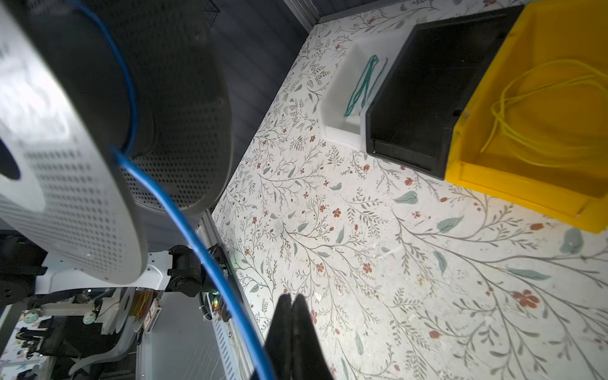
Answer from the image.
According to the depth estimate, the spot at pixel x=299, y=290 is 396 mm from the camera.
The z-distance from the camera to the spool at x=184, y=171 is 138 mm.
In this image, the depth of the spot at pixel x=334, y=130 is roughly 411 mm.
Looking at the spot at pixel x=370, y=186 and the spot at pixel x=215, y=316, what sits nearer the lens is the spot at pixel x=370, y=186.
